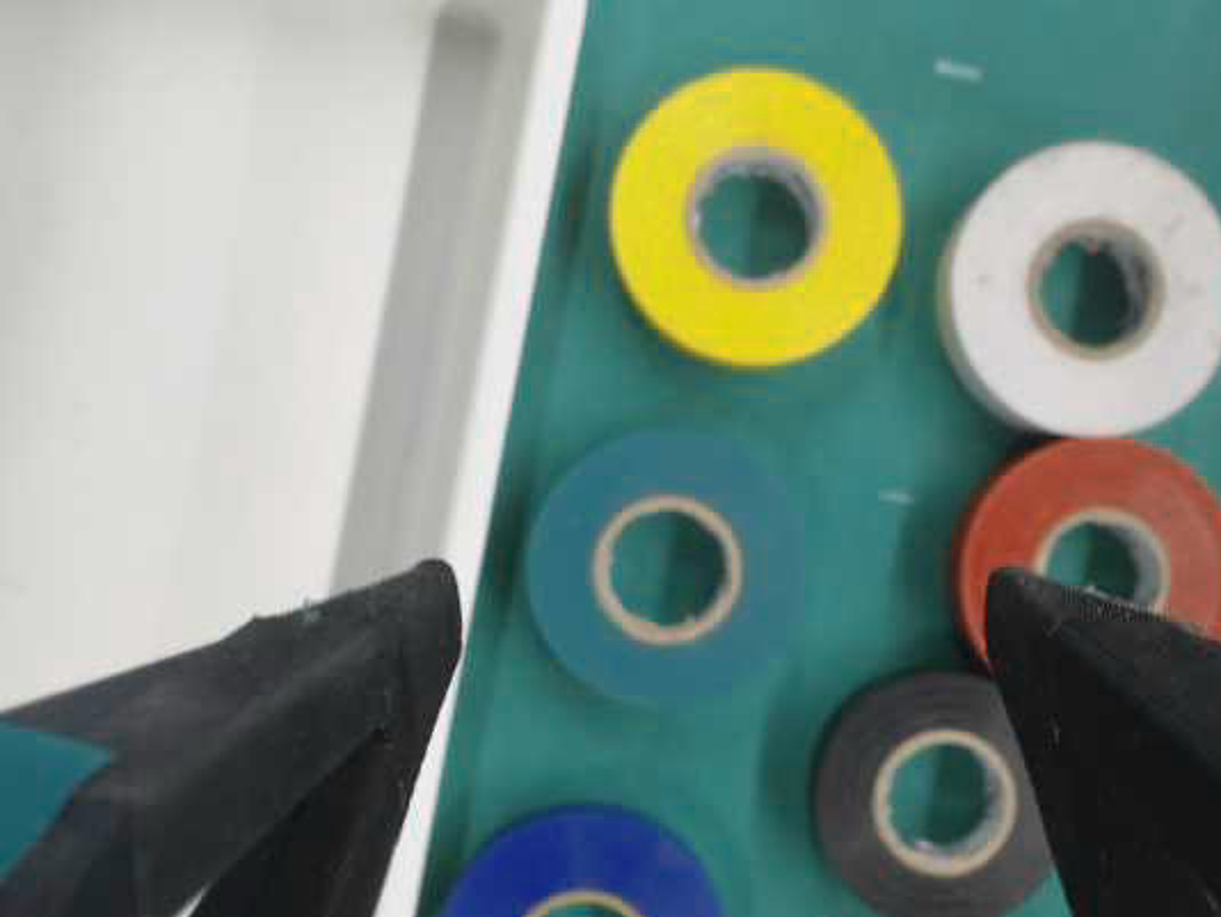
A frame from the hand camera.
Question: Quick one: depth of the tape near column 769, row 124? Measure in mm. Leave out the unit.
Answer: 375

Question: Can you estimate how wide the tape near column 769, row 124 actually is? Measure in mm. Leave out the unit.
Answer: 75

